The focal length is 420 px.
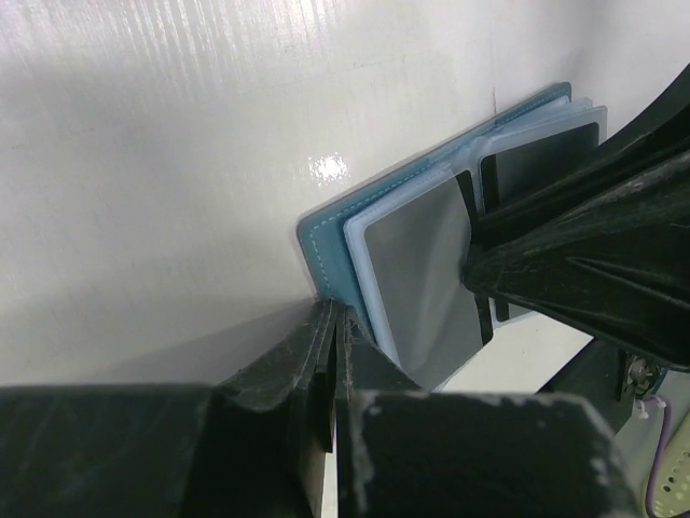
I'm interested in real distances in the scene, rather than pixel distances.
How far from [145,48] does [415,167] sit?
0.095 m

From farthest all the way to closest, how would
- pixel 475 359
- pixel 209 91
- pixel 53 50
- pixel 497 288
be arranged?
pixel 475 359 → pixel 497 288 → pixel 209 91 → pixel 53 50

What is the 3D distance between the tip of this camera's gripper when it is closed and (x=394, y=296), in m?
0.026

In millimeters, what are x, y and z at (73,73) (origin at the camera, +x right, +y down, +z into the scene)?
(-62, -43, 95)

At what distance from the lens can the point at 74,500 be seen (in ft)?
0.096

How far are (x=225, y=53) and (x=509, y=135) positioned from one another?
0.369ft

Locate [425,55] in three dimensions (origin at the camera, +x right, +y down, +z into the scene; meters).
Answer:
(0.029, -0.074, 0.149)

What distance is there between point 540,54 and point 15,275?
0.210m

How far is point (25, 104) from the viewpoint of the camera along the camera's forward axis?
0.302 ft

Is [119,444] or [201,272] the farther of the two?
[201,272]

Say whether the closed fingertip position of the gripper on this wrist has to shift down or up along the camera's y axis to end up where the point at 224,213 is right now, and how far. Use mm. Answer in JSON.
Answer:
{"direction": "up", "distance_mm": 31}

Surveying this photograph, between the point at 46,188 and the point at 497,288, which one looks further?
the point at 497,288

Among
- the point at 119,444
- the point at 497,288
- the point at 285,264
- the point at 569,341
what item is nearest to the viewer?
the point at 119,444

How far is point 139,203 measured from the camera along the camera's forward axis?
0.110 m

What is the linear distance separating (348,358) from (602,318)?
0.370 feet

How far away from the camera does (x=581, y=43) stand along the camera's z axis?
201 mm

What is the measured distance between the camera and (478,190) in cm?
17.1

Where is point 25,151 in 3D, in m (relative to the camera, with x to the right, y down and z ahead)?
(-0.072, -0.025, 0.094)

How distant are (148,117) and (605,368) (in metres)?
0.384

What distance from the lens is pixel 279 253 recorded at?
13.8 cm

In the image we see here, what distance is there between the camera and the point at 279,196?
13.2cm

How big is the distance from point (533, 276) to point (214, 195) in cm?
11.7

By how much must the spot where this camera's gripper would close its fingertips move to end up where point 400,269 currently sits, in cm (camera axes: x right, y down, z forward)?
(2.5, -1.4, 0.9)

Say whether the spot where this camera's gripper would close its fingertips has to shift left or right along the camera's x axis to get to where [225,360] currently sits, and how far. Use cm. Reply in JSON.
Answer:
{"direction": "left", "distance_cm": 3.5}

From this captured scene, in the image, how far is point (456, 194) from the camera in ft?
0.540

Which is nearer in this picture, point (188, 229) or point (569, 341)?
point (188, 229)

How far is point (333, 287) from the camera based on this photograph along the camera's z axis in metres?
0.151
